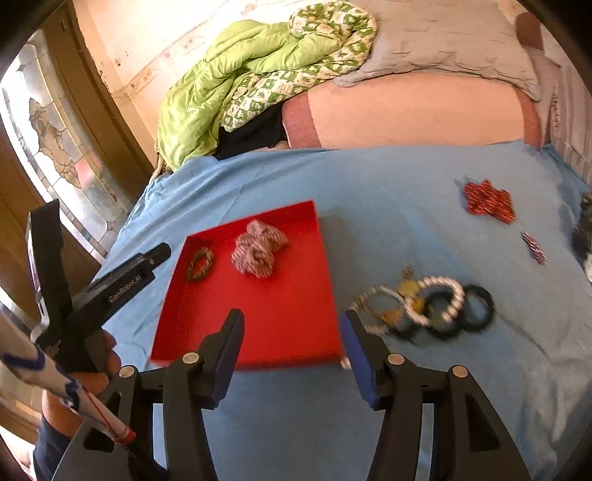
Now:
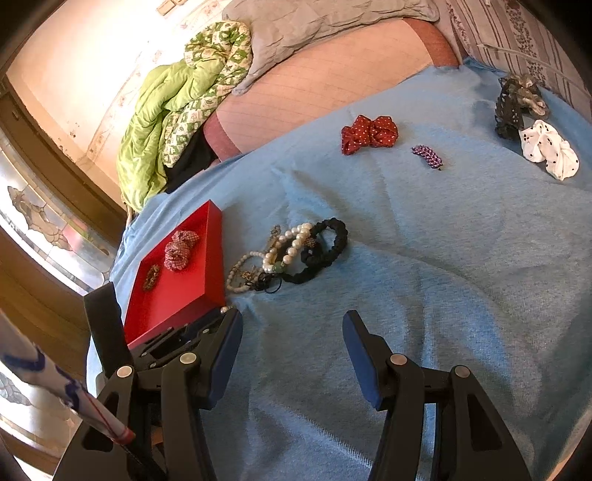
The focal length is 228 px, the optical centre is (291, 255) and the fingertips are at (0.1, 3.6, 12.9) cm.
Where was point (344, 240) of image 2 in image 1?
[491, 312]
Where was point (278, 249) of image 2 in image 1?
[419, 296]
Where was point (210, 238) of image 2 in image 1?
[325, 252]
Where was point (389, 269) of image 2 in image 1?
[523, 352]
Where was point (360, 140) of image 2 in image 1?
[488, 207]
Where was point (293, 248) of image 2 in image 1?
[453, 306]
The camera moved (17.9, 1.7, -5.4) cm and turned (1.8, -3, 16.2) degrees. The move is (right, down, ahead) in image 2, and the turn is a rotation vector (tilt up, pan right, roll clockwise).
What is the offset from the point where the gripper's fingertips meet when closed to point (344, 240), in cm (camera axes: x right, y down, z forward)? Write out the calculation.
In image 1: (491, 312)
Lens distortion: too large to triangulate
Estimated depth ≈ 20.4 cm
Right of the camera = (x - centre x) × depth / focal length = (344 - 291) × 20.4 / 228 = 4.7 cm
Down from the camera = (y - centre y) × depth / focal length = (240 - 255) × 20.4 / 228 = -1.3 cm
Offset = (right, down, depth) - fingertips = (4.7, -1.3, 20.4) - (0.1, 3.6, 12.9) = (4.6, -4.9, 7.5) cm
Would the fingertips close on that exact spot? no
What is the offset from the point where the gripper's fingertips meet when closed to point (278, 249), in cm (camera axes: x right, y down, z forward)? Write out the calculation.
In image 1: (419, 296)
Lens distortion: too large to triangulate
Estimated depth ≈ 27.3 cm
Right of the camera = (x - centre x) × depth / focal length = (278 - 291) × 27.3 / 228 = -1.6 cm
Down from the camera = (y - centre y) × depth / focal length = (249 - 255) × 27.3 / 228 = -0.7 cm
Offset = (right, down, depth) - fingertips = (-1.6, -0.7, 27.3) - (0.1, 3.6, 12.9) = (-1.7, -4.3, 14.4) cm
Would the fingertips close on that exact spot? no
